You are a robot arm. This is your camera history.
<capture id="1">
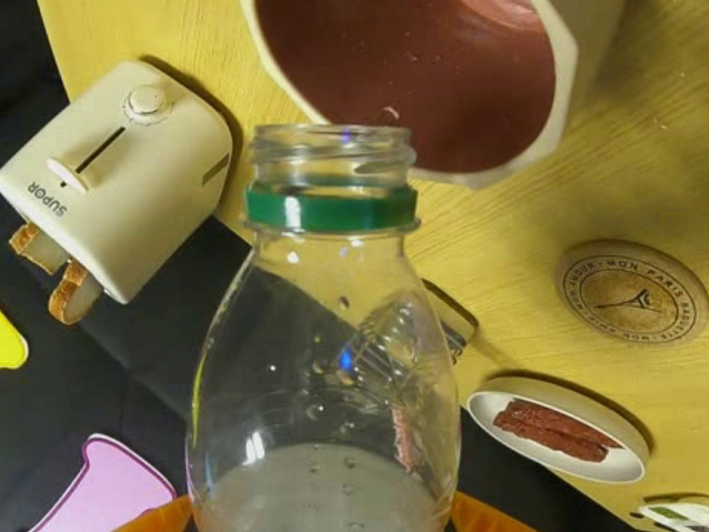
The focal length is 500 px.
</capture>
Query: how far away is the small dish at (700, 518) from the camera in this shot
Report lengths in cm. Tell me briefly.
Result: Estimated at 42.1 cm.
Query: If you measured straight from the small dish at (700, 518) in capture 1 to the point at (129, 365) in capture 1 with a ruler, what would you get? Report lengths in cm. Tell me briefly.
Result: 76.0 cm
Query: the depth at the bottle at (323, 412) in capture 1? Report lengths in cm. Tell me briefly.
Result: 8.7 cm.
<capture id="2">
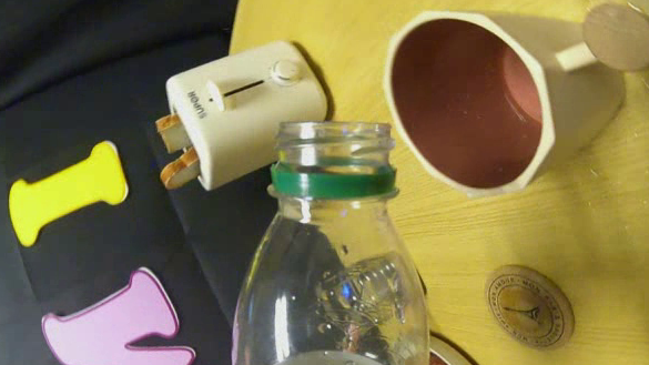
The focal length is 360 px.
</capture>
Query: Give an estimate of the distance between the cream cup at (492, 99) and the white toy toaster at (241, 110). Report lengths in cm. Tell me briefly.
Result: I'd say 25.4 cm.
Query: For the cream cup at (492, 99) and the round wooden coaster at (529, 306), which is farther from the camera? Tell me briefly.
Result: I think the round wooden coaster.
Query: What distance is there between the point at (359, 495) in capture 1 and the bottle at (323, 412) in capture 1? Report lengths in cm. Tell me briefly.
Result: 2.2 cm or so.
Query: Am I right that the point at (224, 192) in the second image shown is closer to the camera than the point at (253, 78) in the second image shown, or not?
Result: No
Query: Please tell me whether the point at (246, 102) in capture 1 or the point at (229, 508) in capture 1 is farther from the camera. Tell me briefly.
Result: The point at (246, 102) in capture 1 is the farther one.
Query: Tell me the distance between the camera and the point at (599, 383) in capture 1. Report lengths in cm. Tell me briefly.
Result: It's roughly 39.4 cm from the lens.
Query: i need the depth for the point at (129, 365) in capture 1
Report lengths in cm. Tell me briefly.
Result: Close to 59.3 cm.
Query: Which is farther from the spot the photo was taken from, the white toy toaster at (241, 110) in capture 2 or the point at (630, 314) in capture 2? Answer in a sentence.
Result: The white toy toaster at (241, 110) in capture 2 is the farther one.
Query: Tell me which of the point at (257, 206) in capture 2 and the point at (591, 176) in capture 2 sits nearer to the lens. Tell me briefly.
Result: Going with the point at (591, 176) in capture 2.
